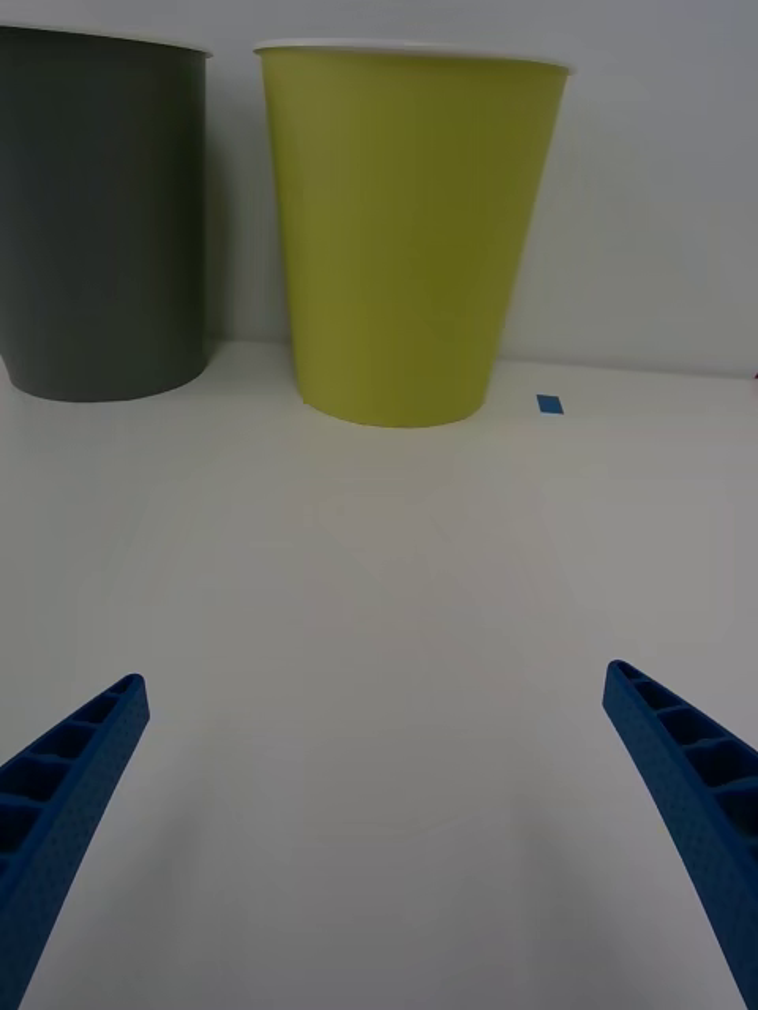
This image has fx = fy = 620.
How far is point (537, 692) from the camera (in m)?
0.254
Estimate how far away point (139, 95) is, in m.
0.377
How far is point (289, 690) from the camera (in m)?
0.248
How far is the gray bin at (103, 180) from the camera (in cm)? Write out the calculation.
Real size ~ 22.7 cm
Edge pixels: (103, 37), (103, 400)
Size in the image = 400 - 37 = 363 px
Distance from the camera = focal length * real size / size in the image = 620 * 22.7 / 363 = 38.8 cm
